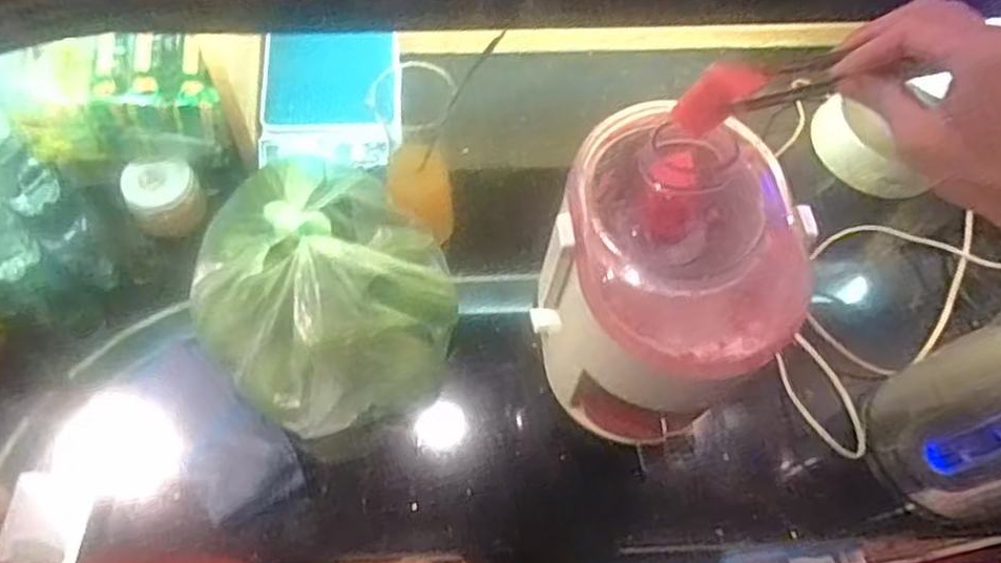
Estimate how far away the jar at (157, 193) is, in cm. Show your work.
Edges: (121, 197), (206, 198)
Actual size ≈ 9.0 cm
Apparent size = √((206 - 121)² + (198 - 197)²) = 85 px
Focal length ≈ 750 px
Depth = focal length × actual size / apparent size = 750 × 9.0 / 85 = 79.4 cm
